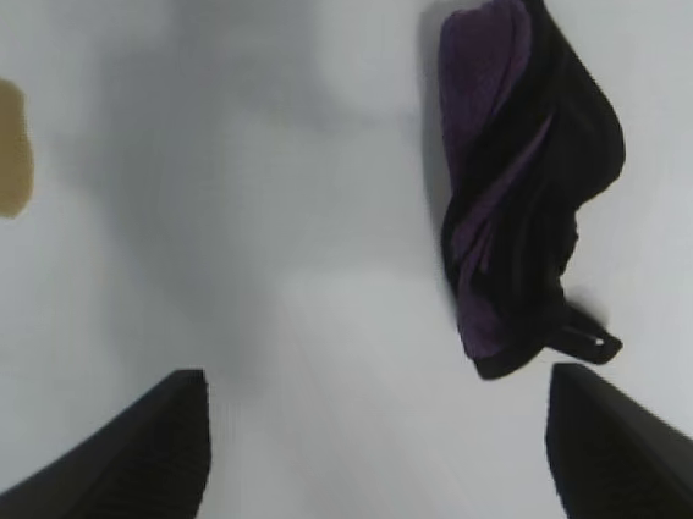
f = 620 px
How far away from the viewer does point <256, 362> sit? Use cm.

27.0

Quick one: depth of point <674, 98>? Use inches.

8.0

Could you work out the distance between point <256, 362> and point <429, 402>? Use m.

0.076

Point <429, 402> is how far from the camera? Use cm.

25.1

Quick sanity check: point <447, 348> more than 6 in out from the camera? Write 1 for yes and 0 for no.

1

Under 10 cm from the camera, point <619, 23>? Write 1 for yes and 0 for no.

0

